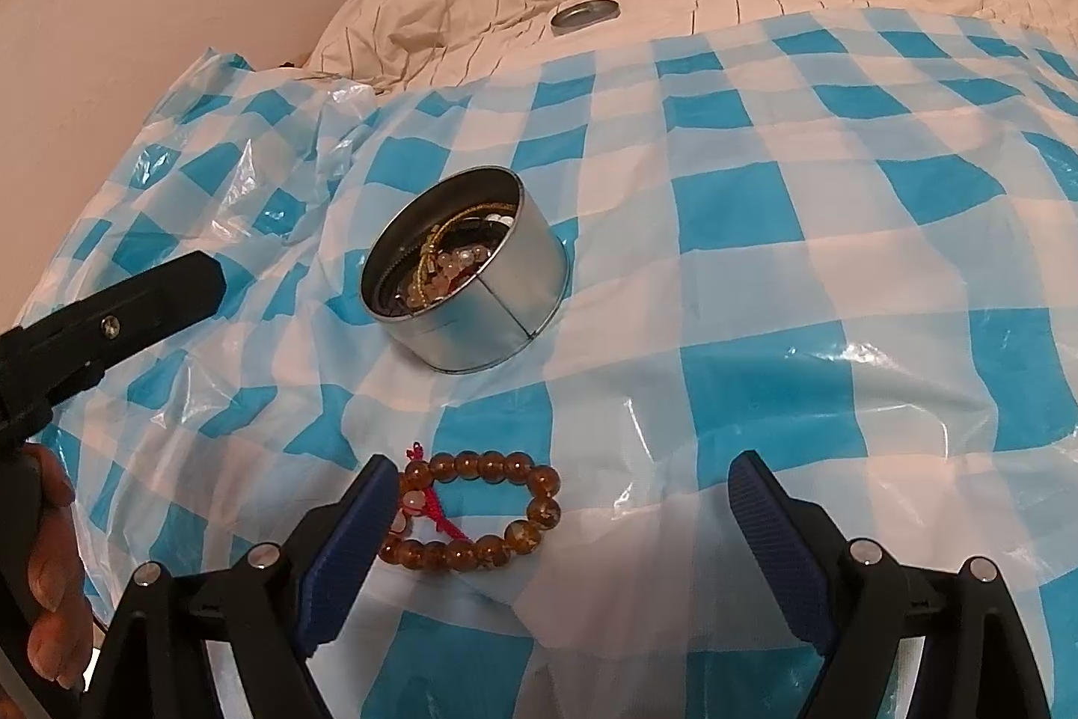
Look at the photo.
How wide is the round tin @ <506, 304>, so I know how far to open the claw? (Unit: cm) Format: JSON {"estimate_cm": 8.9}
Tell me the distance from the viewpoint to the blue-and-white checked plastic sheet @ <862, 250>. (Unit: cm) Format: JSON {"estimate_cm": 15.6}
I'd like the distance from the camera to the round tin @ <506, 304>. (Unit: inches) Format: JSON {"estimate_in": 7.7}
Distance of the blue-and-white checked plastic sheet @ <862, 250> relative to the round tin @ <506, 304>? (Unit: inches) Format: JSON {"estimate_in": 6.0}
